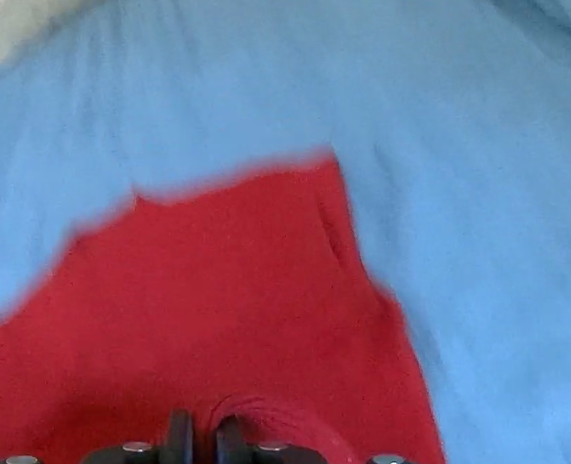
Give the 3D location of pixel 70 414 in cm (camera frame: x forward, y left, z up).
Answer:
(40.0, 17.8, -15.1)

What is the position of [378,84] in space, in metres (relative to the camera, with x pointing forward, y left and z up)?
(0.499, -0.092, 0.143)

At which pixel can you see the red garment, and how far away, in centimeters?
[191, 300], 42.4 centimeters

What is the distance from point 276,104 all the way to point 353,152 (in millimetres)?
129

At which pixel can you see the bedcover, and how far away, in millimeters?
(510, 214), 352 millimeters

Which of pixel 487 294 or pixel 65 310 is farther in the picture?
pixel 65 310

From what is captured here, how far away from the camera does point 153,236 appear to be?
49.3 cm

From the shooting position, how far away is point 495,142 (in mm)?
396

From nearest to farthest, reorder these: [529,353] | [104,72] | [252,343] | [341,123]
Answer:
[529,353] < [252,343] < [341,123] < [104,72]

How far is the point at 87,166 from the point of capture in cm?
63.4

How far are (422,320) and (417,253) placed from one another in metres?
0.05

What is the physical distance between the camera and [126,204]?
545 mm

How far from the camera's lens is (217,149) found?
54.0cm

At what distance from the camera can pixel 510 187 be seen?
0.36 metres

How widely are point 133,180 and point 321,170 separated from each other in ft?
0.75

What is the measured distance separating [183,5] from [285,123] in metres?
0.44

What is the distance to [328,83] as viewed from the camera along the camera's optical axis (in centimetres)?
53.2

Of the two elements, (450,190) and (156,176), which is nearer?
(450,190)

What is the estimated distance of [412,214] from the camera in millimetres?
393
